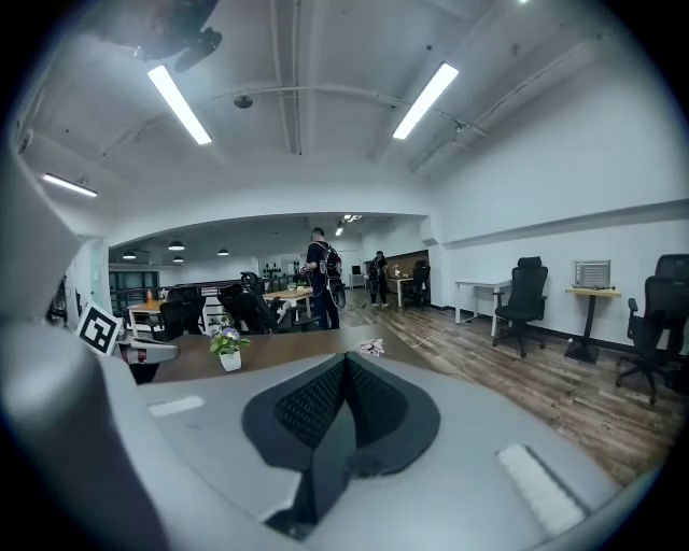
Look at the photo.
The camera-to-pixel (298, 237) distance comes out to 16 ft.
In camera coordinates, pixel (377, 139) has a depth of 8 ft.
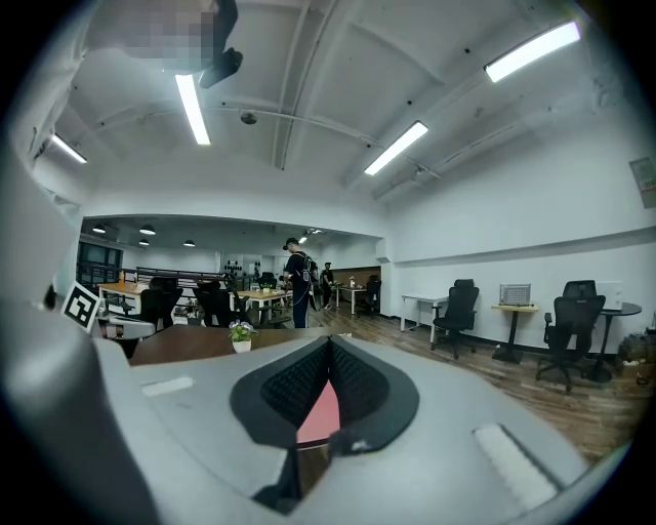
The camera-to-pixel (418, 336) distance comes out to 8 ft.
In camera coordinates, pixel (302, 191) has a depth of 10 ft.
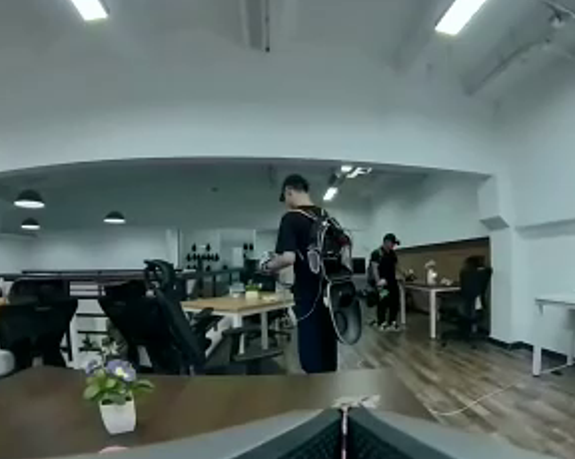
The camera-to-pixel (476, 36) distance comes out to 8 ft.
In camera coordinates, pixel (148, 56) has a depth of 10 ft.
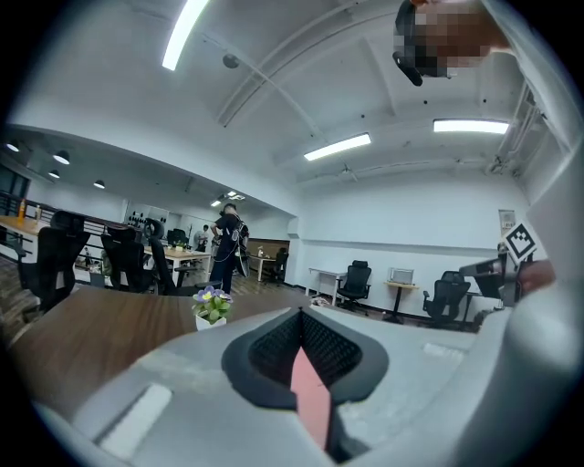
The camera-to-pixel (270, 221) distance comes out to 16 ft.
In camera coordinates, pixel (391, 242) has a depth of 8 ft.
